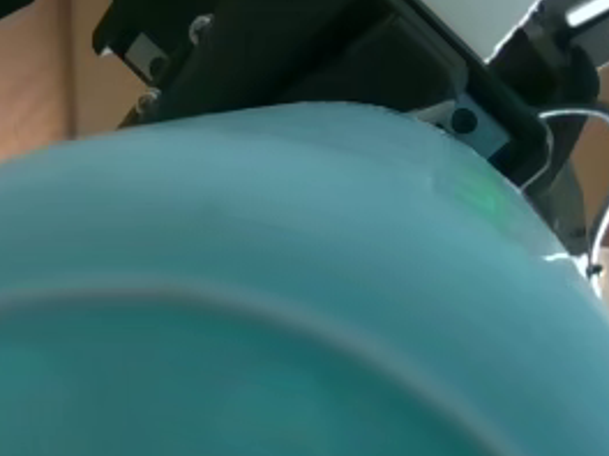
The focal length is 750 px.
- Work out how far the surface at (527, 137) is from the camera's viewpoint. Give it in inches.
- ~6.3 inches.
- So how far away from us is the surface at (342, 79) in this picture? Give it in inches.
- ~5.3 inches.
- I'd like the distance from the camera to the surface at (56, 47). Give it in inches.
- ~33.6 inches.
